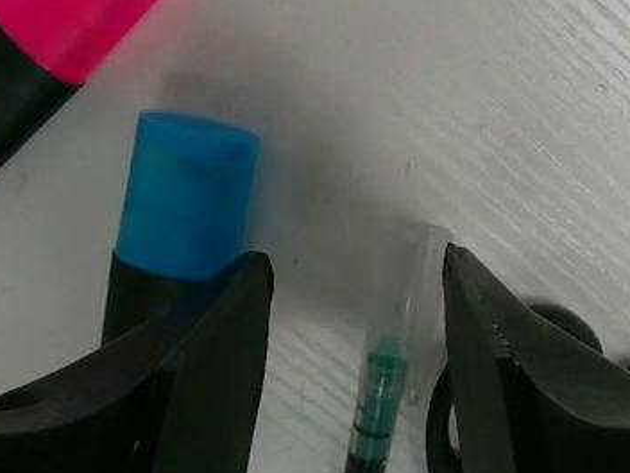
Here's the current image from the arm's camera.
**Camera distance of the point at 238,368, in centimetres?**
11.4 cm.

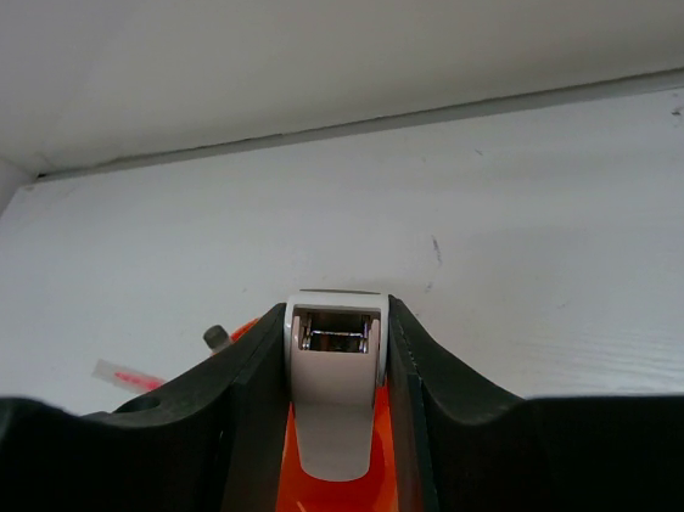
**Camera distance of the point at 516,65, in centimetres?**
35.5 cm.

